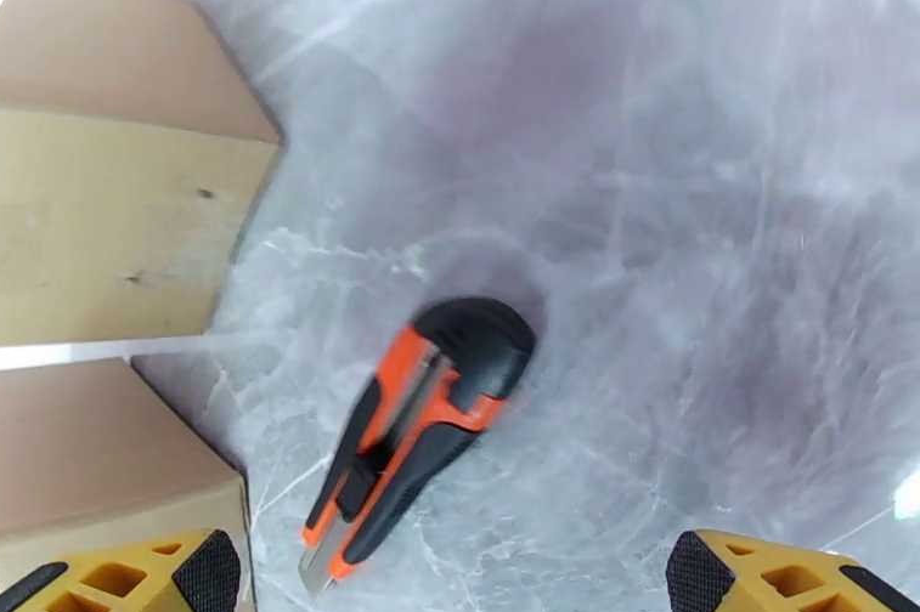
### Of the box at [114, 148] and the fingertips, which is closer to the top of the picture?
The box at [114, 148] is closer to the top edge than the fingertips.

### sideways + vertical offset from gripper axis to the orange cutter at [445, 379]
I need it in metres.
That's 0.003 m to the left and 0.001 m up.

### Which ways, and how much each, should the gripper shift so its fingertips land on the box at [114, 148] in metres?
0.132 m to the left, 0.069 m up and 0.112 m forward, relative to the hand.

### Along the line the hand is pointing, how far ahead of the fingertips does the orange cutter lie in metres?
It's 0.063 m.

